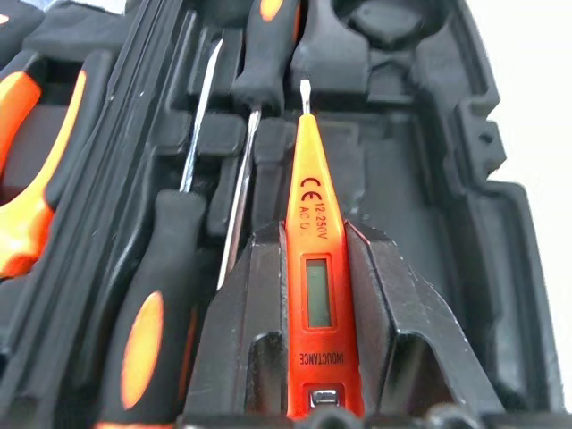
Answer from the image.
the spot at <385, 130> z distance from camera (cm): 15.2
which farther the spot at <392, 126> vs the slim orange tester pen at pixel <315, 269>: spot at <392, 126>
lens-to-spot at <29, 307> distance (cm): 10.0
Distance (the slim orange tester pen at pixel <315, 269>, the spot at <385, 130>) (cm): 9.1
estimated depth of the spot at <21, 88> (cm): 14.5
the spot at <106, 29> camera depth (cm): 15.7
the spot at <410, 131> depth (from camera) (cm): 15.1
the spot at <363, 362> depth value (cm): 7.3
